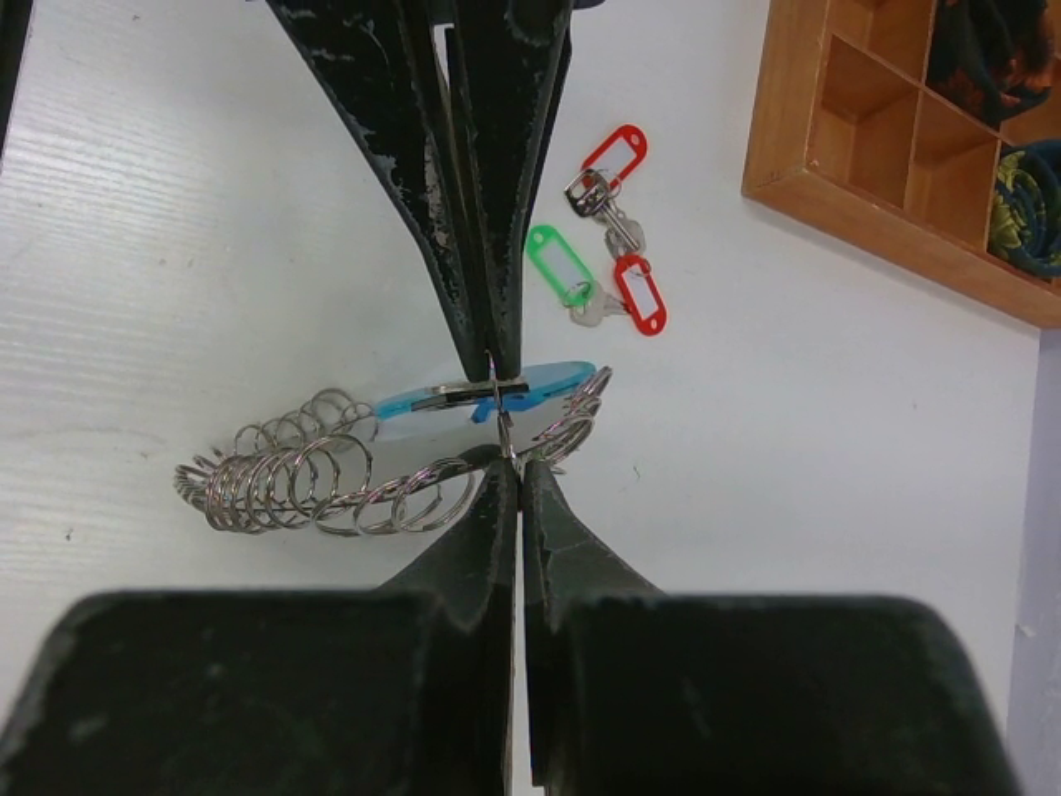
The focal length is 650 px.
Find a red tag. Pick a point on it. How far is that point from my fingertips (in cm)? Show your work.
Where the fingertips would meet: at (522, 473), depth ≈ 14.9 cm
Red tag: at (635, 281), depth ≈ 36.1 cm
Ahead = object depth − fingertip depth = 36.1 − 14.9 = 21.2 cm
Right of the fingertips ≈ 6.1 cm
Down from the fingertips ≈ -8.3 cm
Straight-line distance = √(ahead² + right² + down²) = √(21.2² + 6.1² + (-8.3)²) = 23.6 cm
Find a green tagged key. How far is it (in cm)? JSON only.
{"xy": [551, 252], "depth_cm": 34.0}
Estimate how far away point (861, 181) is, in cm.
42.4
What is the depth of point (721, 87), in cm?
39.1
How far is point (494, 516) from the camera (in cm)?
10.6
